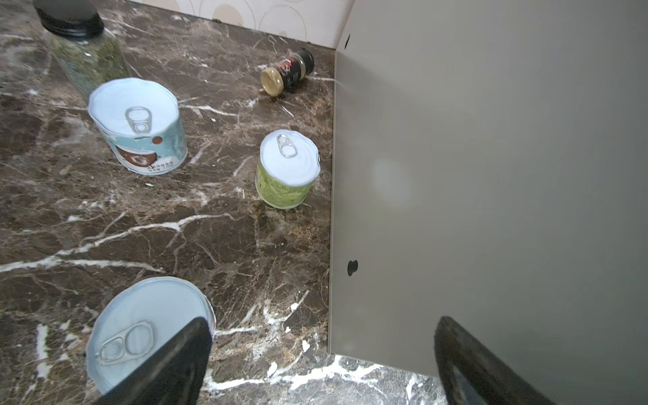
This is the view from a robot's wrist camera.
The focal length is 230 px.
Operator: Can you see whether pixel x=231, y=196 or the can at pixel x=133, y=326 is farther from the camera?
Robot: Pixel x=231, y=196
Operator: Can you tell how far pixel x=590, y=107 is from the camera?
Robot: 8.2cm
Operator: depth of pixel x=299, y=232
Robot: 30.2cm
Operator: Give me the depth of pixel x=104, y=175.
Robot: 25.1cm
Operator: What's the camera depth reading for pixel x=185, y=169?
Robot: 28.5cm
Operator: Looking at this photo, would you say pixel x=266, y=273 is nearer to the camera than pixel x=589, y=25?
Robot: No
